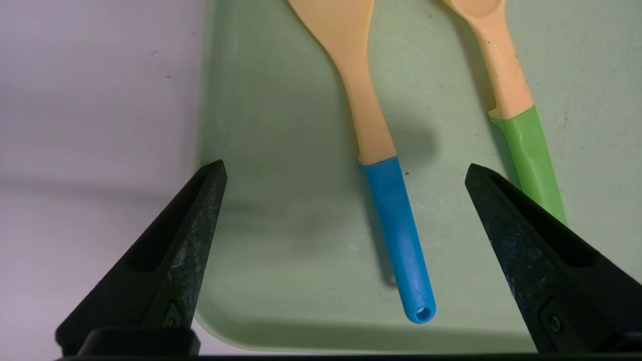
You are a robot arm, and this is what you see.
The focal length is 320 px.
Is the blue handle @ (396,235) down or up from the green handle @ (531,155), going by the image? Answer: down
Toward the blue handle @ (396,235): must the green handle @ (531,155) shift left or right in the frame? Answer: left
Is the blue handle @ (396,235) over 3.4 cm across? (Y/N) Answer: N.
